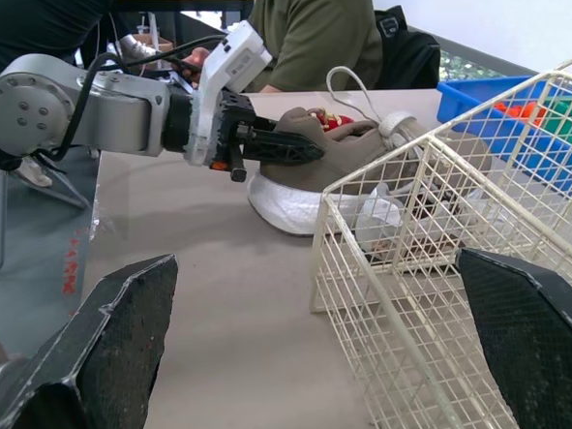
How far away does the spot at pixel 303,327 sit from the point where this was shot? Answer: I'd say 10.7 in.
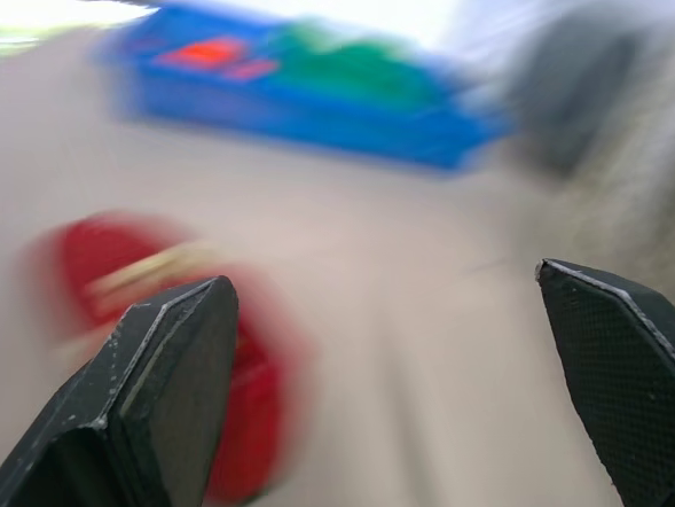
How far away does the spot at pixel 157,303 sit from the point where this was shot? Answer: I'd say 2.9 in.
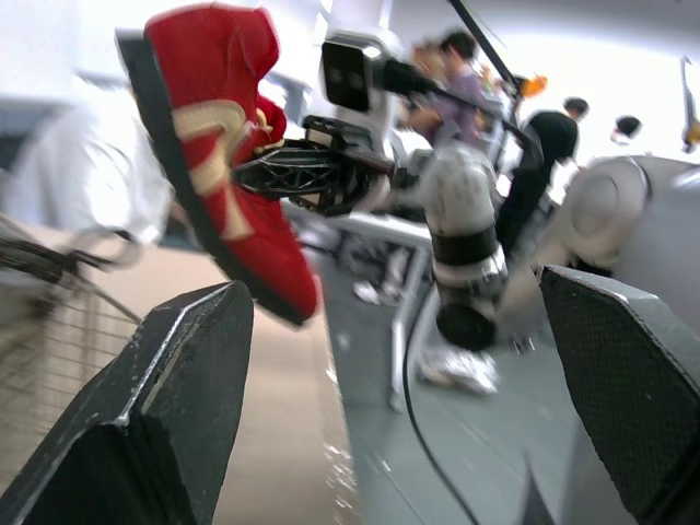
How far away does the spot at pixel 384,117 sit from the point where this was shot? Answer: I'd say 12.4 in.
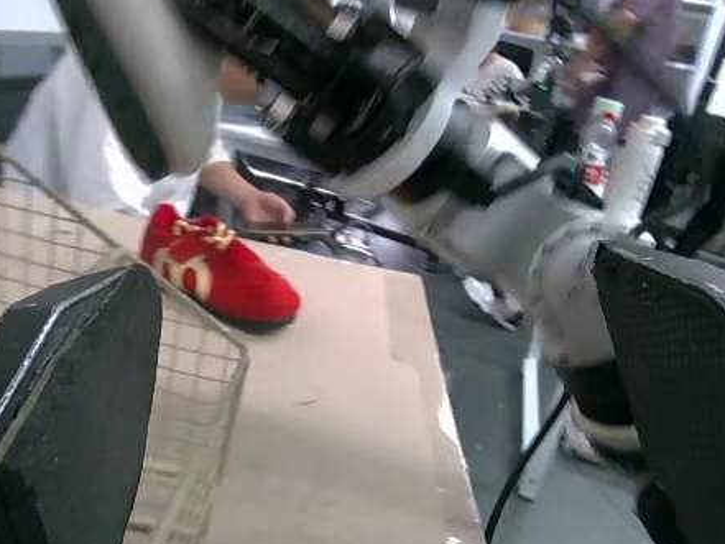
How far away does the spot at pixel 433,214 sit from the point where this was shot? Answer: I'd say 12.7 in.
